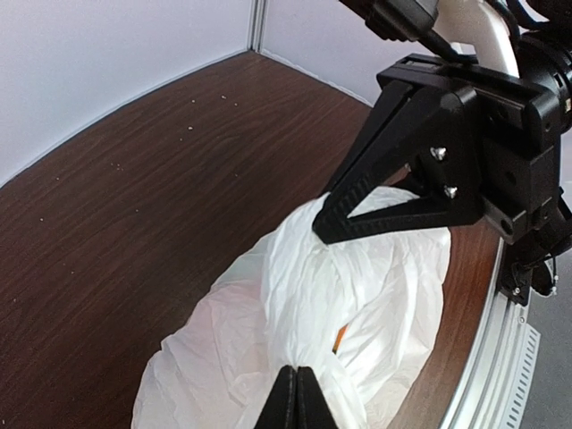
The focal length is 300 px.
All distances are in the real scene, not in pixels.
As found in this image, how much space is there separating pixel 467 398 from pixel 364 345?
0.282m

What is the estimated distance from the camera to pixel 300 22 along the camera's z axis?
0.616 metres

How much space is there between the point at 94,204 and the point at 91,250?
75 mm

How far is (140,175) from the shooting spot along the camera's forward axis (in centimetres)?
39.6

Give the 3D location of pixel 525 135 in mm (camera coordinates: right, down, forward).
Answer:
(82, -31, 82)

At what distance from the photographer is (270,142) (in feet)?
1.562

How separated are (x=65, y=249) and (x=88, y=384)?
17.3 centimetres

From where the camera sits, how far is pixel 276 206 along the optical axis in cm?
40.3

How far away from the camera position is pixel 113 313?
0.924 ft

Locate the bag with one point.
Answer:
(268, 357)

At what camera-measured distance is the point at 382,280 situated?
0.139 meters

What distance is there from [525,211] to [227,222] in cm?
33.0

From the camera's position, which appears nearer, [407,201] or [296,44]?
[407,201]

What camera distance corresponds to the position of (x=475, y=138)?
0.329 ft

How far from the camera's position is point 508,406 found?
10.92 inches

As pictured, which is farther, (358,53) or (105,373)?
(358,53)

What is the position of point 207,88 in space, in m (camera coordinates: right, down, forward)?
(-0.173, -0.271, 0.549)

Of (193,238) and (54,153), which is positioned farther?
(54,153)
